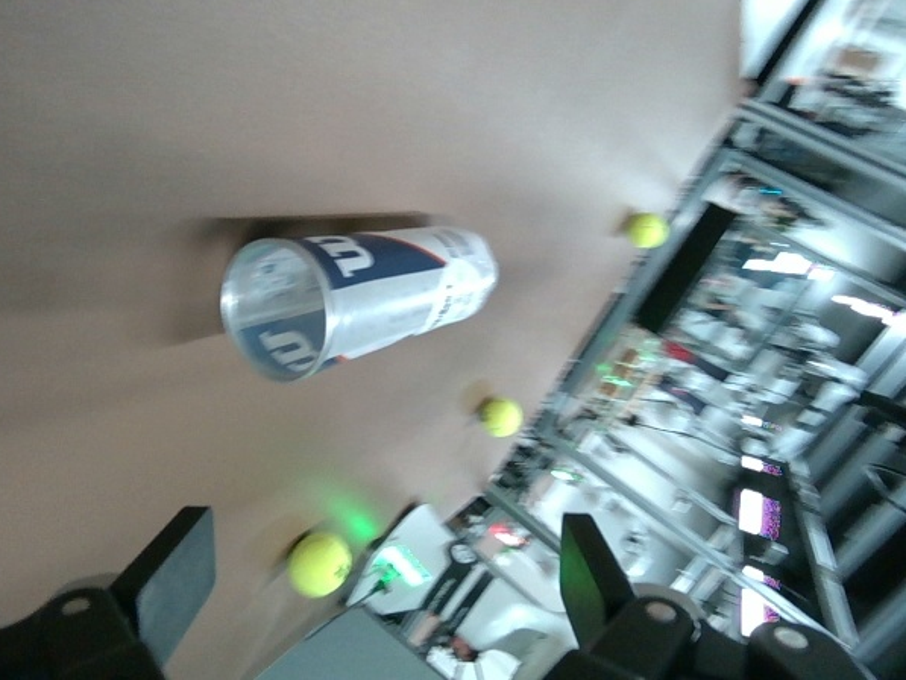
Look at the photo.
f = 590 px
> where's the can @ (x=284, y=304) from the tool tip, lateral vertical and depth
(in cm)
Move 7.0 cm to the left, 5.7 cm up and 17.6 cm forward.
